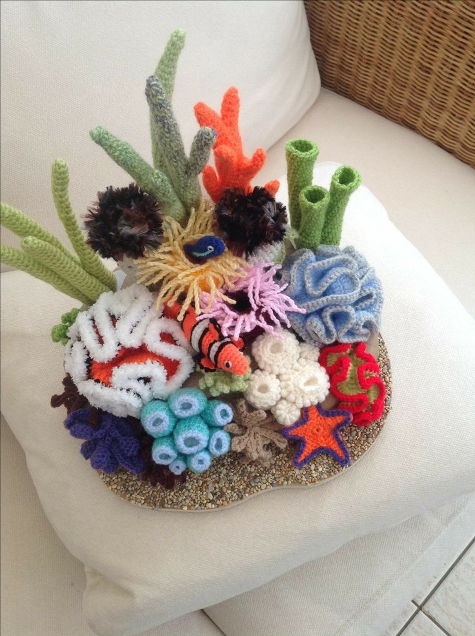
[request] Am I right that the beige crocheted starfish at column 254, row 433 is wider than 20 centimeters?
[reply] Nope
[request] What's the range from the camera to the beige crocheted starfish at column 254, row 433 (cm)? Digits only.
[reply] 91.6
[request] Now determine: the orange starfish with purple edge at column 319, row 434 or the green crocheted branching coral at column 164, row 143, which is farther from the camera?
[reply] orange starfish with purple edge
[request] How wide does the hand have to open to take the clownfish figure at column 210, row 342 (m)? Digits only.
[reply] 0.050
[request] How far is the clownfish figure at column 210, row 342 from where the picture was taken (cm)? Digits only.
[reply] 86.0
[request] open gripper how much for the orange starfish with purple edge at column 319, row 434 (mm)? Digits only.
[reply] 90
